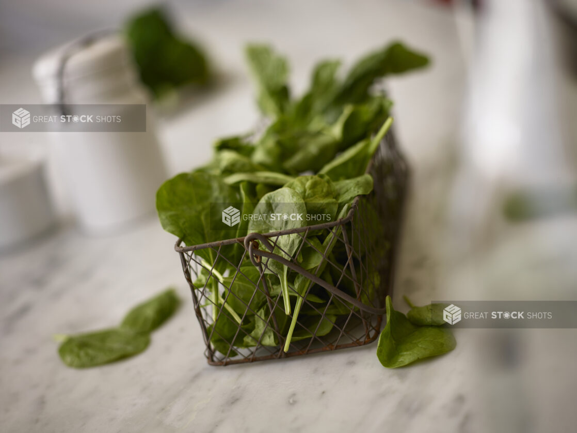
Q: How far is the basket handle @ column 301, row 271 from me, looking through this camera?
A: Estimated at 48.4 cm.
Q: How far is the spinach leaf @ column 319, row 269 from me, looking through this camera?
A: Estimated at 49.6 cm.
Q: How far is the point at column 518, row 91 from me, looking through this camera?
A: Estimated at 89.7 cm.
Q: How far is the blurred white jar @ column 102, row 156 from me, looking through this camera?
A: Estimated at 73.5 cm.
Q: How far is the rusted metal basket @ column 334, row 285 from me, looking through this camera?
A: Estimated at 51.7 cm.
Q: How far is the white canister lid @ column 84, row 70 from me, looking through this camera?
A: Estimated at 71.0 cm.
